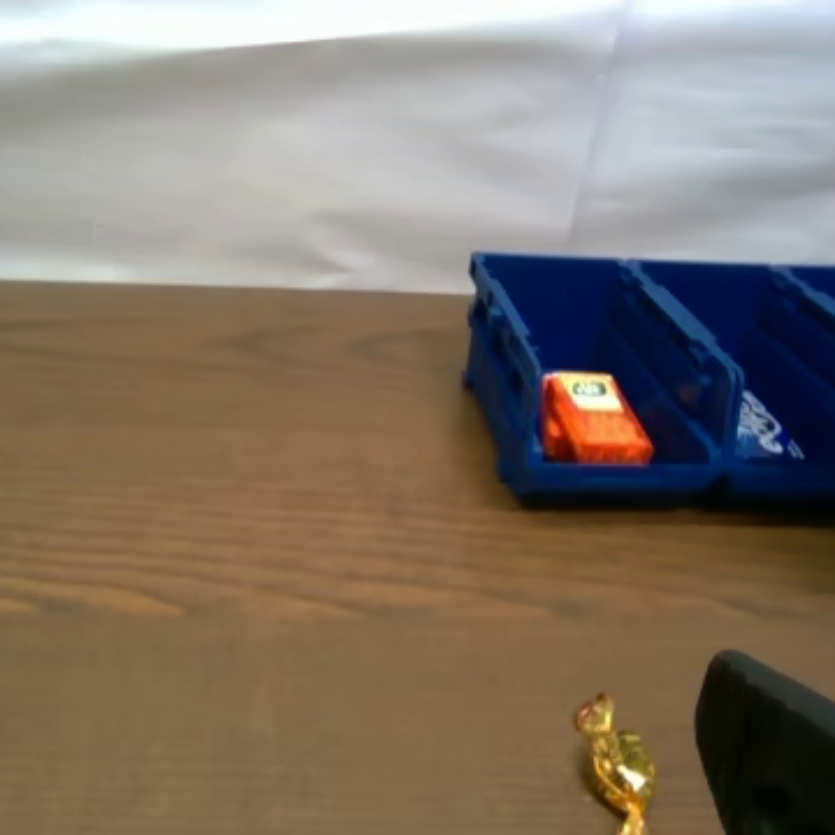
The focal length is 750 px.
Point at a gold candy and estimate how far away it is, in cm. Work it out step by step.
Position in the image: (622, 768)
Endpoints: (589, 780), (645, 752)
Span in the image = sqrt((645 - 589)**2 + (780 - 752)**2) = 63 px
Physical span ~ 2.2 cm
Distance = focal length * physical span / span in the image = 750 * 2.2 / 63 = 26.2 cm
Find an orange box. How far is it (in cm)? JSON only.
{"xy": [592, 427], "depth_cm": 37.4}
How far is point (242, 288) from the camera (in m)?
0.61
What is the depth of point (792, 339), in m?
0.45
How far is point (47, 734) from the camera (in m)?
0.27
